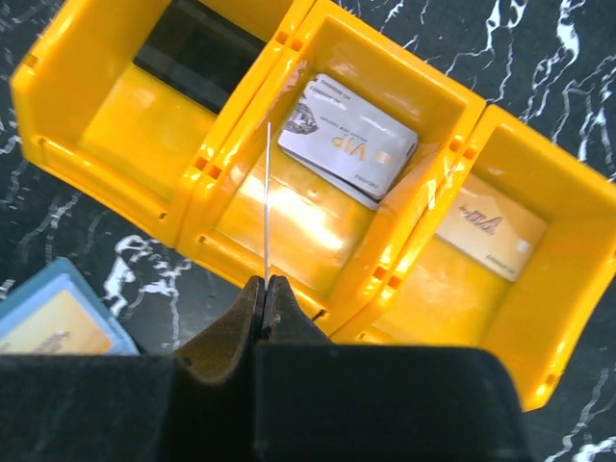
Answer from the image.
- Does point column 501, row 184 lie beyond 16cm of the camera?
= yes
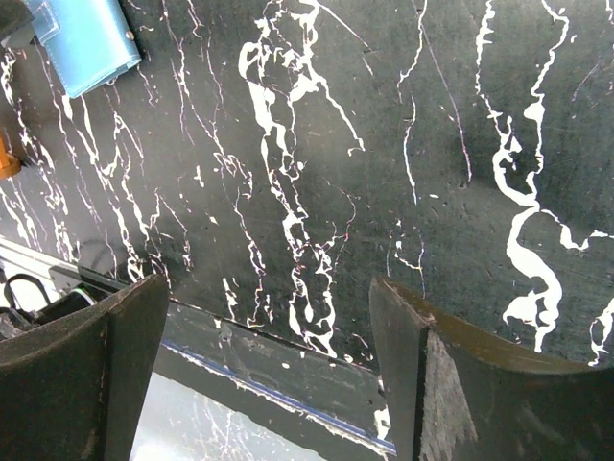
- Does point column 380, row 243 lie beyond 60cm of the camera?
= no
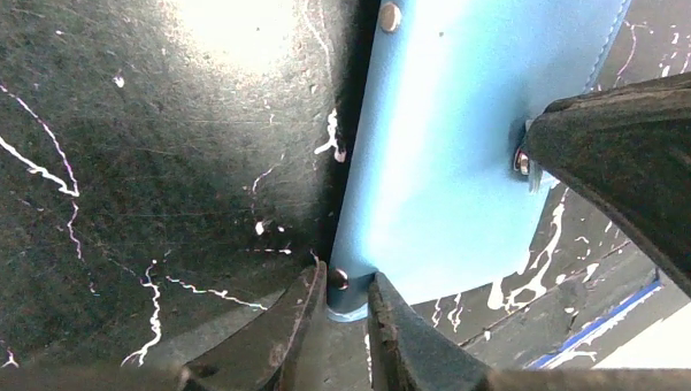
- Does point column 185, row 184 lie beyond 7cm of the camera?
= yes
